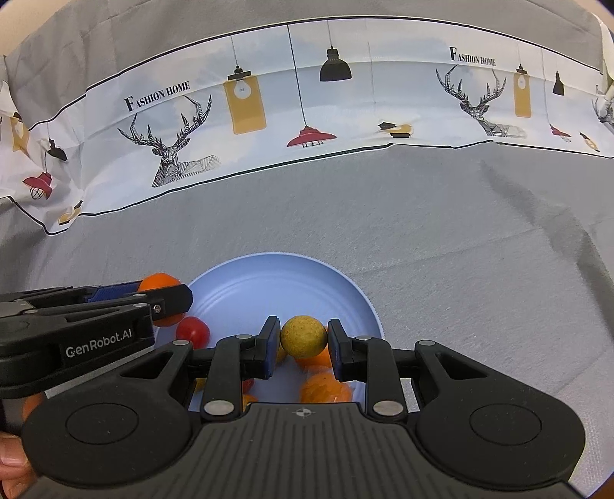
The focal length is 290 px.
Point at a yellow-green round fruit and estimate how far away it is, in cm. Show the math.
Position in the image: (303, 333)
Edges: (303, 315), (303, 357)
Apparent span = 357 - 315 = 42 px
Physical span ~ 2.0 cm
Depth = focal length * physical span / apparent span = 290 * 2.0 / 42 = 13.8 cm
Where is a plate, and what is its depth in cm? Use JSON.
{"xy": [237, 293], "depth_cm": 26.9}
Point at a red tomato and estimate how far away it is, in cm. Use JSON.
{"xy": [192, 329], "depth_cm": 22.8}
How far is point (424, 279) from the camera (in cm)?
26.5
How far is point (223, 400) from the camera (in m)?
0.060
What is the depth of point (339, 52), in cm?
40.3
